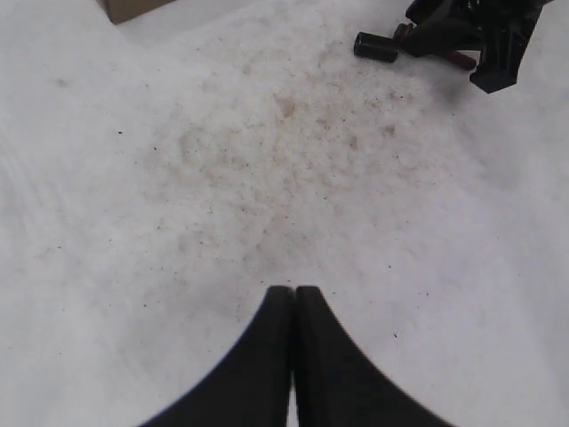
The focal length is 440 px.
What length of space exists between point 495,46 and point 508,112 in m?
0.104

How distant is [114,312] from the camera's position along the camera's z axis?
268 mm

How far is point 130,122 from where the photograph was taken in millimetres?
309

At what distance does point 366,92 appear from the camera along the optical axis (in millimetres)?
354

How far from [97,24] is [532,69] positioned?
14.34 inches

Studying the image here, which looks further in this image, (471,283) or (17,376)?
(471,283)

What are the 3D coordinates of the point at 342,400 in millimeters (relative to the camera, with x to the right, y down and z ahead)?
(9, 31, 67)

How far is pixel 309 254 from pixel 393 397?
0.768 ft

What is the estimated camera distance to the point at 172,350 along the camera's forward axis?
268 mm

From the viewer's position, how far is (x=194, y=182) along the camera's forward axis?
303 mm

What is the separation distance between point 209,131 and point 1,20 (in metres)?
0.167

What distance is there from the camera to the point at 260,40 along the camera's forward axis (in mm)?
351

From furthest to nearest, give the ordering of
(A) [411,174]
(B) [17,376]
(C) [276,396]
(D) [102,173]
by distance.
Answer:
(A) [411,174], (D) [102,173], (B) [17,376], (C) [276,396]

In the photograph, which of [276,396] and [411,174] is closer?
[276,396]

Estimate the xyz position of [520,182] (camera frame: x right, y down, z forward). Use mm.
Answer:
(187, -9, 352)

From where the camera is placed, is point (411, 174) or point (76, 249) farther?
point (411, 174)

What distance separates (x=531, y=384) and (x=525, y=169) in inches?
6.38

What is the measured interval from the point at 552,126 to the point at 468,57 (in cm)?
9.3

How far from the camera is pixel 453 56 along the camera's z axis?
1.213 feet

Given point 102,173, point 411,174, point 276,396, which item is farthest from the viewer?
point 411,174

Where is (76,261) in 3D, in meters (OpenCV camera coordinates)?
(-0.129, 0.041, 0.274)

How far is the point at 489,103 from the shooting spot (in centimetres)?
37.2

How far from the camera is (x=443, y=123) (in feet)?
1.174
